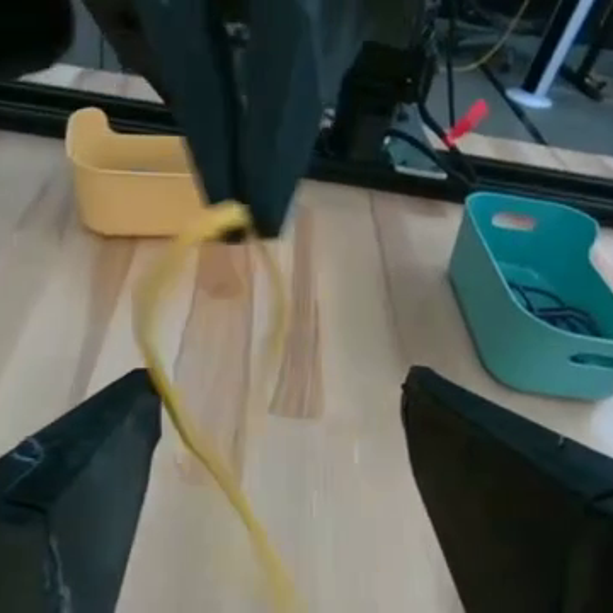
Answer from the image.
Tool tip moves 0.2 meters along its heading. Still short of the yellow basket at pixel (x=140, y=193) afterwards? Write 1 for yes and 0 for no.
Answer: 1
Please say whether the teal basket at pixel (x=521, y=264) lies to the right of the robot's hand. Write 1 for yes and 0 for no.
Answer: 1
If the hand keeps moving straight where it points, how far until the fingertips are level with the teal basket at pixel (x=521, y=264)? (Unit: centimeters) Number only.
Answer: 32.3
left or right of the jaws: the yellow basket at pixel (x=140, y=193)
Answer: left
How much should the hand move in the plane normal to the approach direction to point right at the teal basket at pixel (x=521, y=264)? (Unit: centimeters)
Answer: right: 21.5; down: 6.8
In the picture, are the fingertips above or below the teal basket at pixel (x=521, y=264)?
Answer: below
